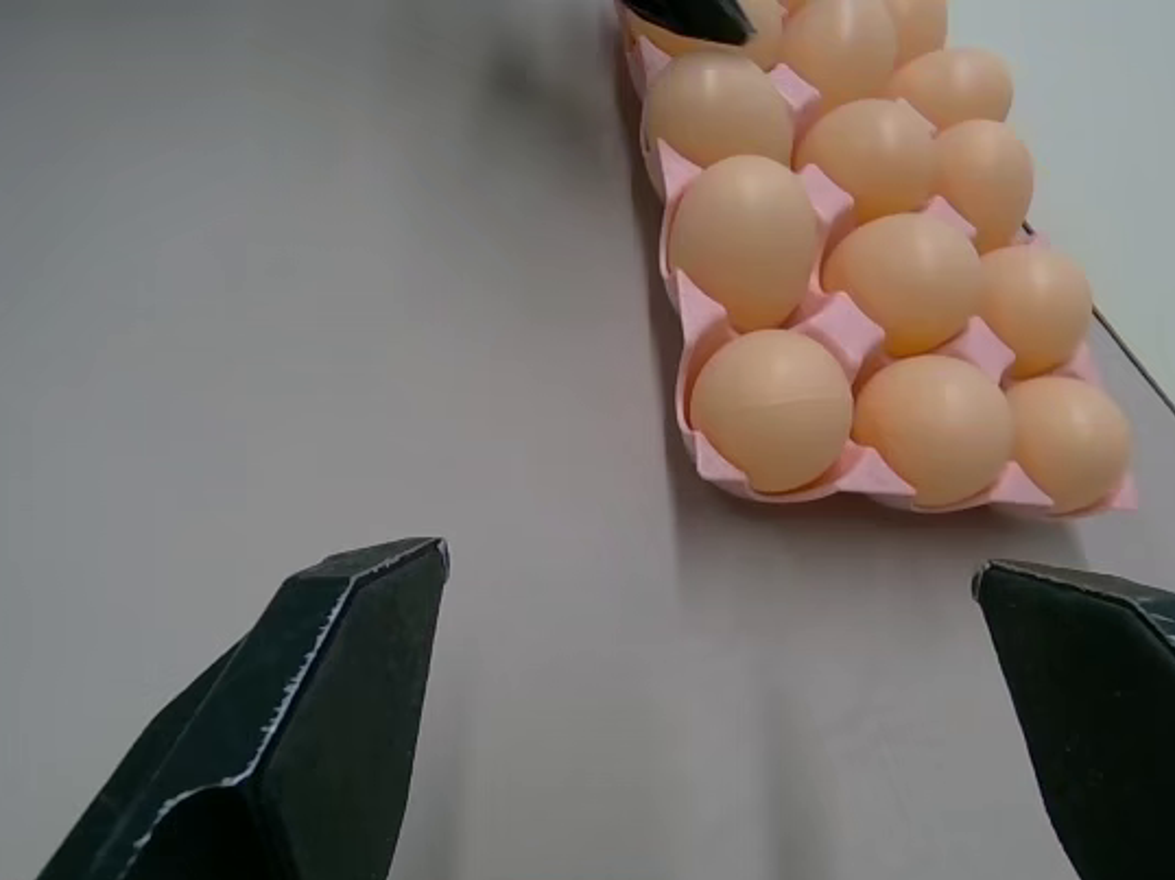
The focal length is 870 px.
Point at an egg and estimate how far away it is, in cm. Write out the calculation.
Location: (769, 398)
Endpoints: (720, 349), (833, 462)
Span in pixels = √((833 − 720)² + (462 − 349)²) = 160 px
True span ≈ 3.7 cm
Depth = focal length × true span / span in pixels = 870 × 3.7 / 160 = 20.1 cm
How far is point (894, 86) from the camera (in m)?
0.289
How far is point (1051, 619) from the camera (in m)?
0.088
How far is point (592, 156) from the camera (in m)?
0.275
